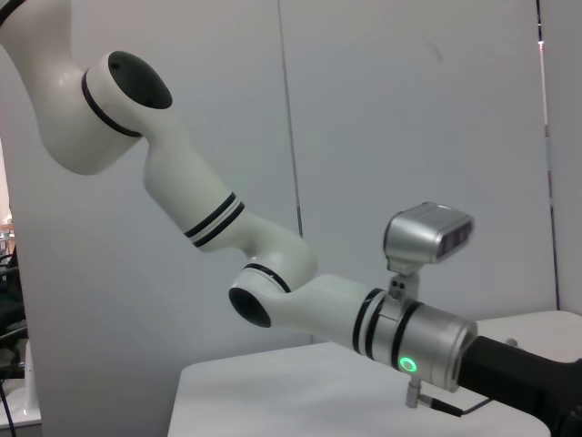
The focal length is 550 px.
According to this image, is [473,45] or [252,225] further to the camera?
[473,45]

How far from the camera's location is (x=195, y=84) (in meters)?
0.807

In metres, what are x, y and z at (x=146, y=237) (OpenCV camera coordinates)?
(-0.222, 0.026, 0.814)

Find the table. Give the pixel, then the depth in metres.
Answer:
(274, 400), 0.682 metres

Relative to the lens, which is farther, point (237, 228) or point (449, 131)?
point (449, 131)

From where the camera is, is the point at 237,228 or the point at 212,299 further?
the point at 212,299

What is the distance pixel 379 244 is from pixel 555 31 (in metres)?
0.405

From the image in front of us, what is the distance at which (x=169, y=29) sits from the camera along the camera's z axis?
2.610 ft

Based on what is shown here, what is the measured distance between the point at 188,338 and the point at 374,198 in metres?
0.354

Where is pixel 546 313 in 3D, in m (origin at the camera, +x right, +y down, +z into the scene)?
(0.386, 0.145, 0.860)

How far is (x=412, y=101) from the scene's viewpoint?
2.748 feet

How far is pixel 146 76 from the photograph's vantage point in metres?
0.499

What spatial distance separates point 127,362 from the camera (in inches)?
32.74

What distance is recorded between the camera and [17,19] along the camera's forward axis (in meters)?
0.469

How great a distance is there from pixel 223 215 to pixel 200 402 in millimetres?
302

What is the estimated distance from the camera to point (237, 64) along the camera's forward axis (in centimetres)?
81.0

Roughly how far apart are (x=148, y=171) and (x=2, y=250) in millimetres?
2853

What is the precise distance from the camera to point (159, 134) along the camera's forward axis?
0.500 m
